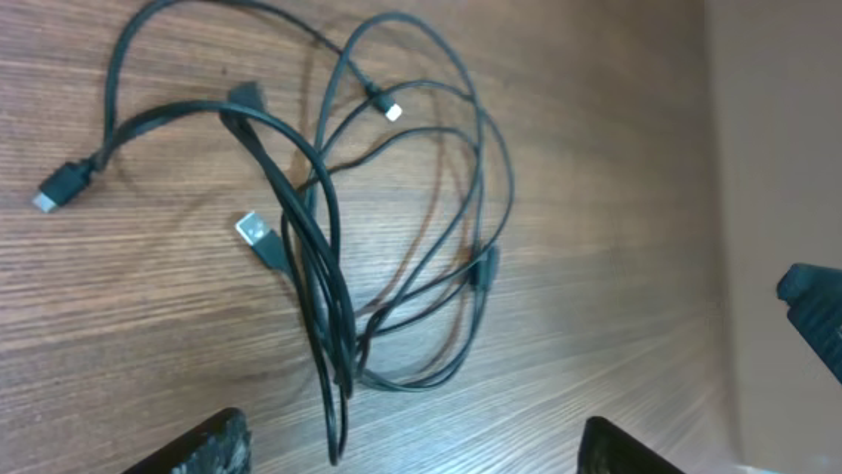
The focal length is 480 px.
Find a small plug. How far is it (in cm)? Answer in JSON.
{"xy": [70, 178], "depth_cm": 18.5}
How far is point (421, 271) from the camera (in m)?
0.320
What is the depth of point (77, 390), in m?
0.191
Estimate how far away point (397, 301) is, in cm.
30.6
